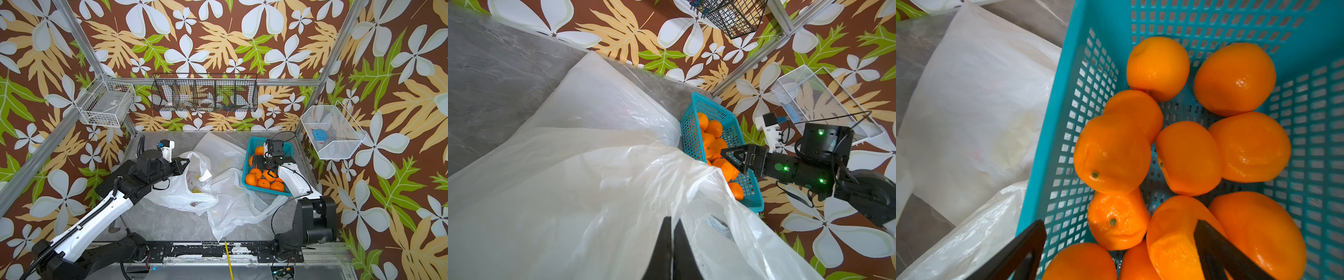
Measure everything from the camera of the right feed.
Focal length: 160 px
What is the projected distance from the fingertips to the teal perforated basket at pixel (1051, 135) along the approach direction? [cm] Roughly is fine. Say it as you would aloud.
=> Six centimetres
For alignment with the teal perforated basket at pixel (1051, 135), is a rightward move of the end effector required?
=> Nope
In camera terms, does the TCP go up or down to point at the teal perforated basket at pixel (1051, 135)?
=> Up
